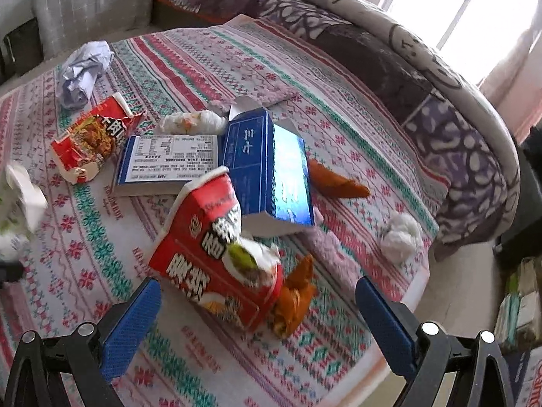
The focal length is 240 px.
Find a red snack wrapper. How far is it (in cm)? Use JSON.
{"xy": [233, 275], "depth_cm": 13.2}
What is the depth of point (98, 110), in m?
0.17
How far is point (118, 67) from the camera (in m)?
0.28
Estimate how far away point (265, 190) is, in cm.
17.2
